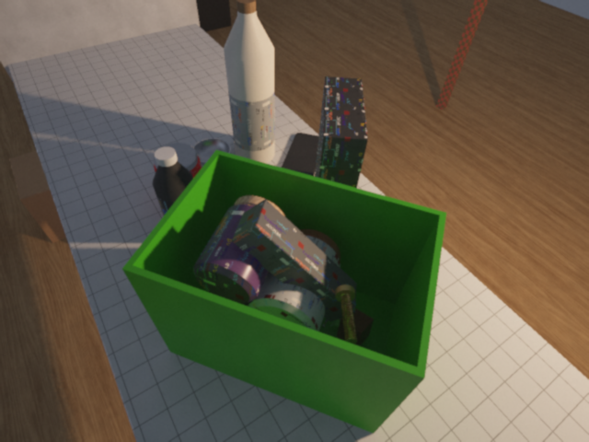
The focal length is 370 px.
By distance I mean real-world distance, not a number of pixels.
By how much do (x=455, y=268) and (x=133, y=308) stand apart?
537mm

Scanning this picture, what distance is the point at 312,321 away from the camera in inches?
16.61

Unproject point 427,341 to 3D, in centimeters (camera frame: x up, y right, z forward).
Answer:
(-10.8, 11.9, 33.6)

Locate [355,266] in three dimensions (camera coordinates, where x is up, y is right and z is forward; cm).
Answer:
(-6.9, 9.2, 56.4)

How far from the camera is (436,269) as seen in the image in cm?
38.6

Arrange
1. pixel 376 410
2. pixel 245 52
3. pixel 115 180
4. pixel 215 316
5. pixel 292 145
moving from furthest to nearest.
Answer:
pixel 292 145
pixel 115 180
pixel 245 52
pixel 376 410
pixel 215 316

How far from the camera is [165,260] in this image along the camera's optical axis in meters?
0.437

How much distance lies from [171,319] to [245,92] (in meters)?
0.424

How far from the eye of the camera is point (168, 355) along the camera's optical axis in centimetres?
53.8

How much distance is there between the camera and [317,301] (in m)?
0.441

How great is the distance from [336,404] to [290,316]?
5.13 inches

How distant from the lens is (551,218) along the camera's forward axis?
6.620 ft

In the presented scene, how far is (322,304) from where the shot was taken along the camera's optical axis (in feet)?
1.472

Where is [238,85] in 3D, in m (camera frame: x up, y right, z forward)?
(0.242, -0.099, 0.666)

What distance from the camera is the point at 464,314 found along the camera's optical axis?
59.6 centimetres

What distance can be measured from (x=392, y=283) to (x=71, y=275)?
162.3 centimetres

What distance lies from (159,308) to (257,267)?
0.119 m

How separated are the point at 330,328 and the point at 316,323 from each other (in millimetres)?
152

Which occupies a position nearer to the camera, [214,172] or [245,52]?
[214,172]

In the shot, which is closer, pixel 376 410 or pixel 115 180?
pixel 376 410

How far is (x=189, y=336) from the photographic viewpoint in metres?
0.458

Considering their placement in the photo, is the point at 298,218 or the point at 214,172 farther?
the point at 298,218

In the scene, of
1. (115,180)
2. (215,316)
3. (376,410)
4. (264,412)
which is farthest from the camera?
(115,180)
